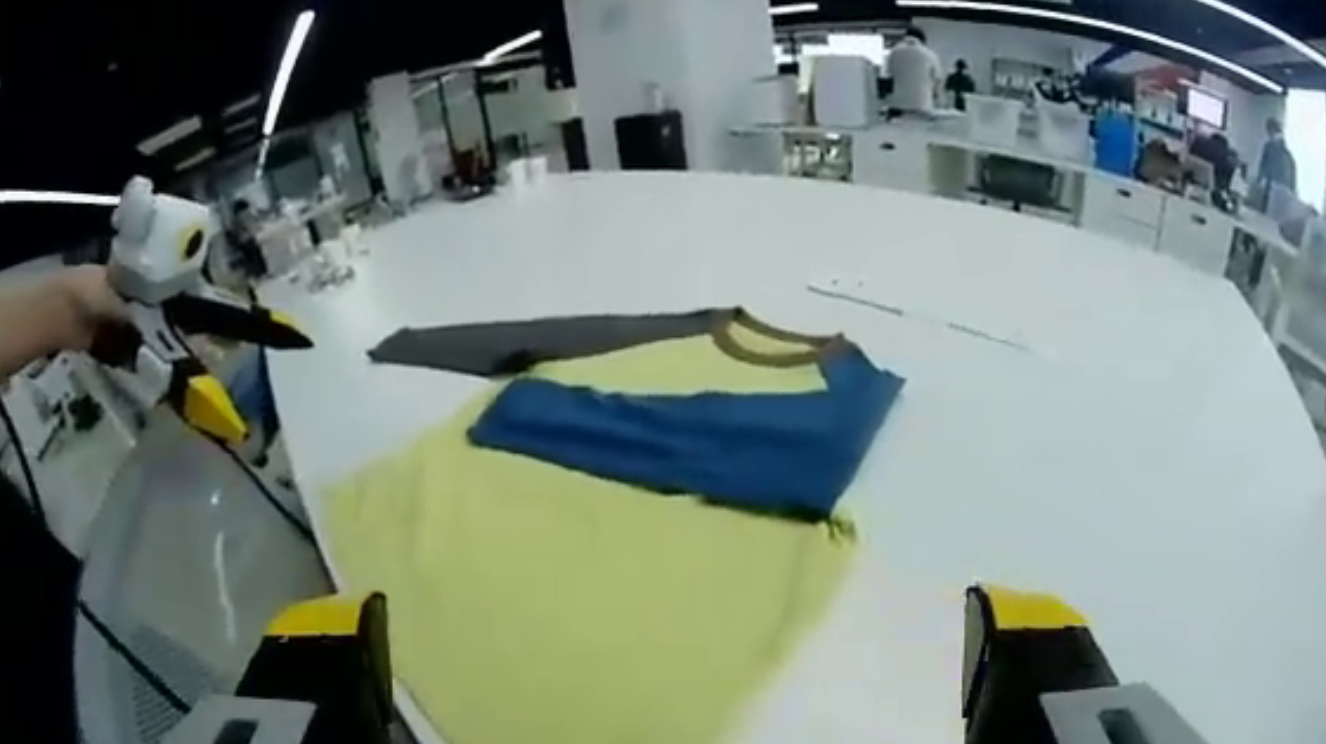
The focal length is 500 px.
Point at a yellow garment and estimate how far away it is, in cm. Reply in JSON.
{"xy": [587, 624], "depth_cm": 24.9}
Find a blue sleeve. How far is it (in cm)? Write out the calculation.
Pixel: (745, 449)
Opposite edges: (529, 456), (876, 434)
Span in the image = √((876 - 529)² + (456 - 434)²) = 348 px
Actual span ≈ 26.2 cm
Depth = focal length × actual span / span in the image = 500 × 26.2 / 348 = 37.6 cm
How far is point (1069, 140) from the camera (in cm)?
153.2
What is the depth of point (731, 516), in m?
0.31
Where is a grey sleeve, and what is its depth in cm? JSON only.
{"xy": [473, 348], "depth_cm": 55.6}
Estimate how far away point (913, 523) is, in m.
0.28
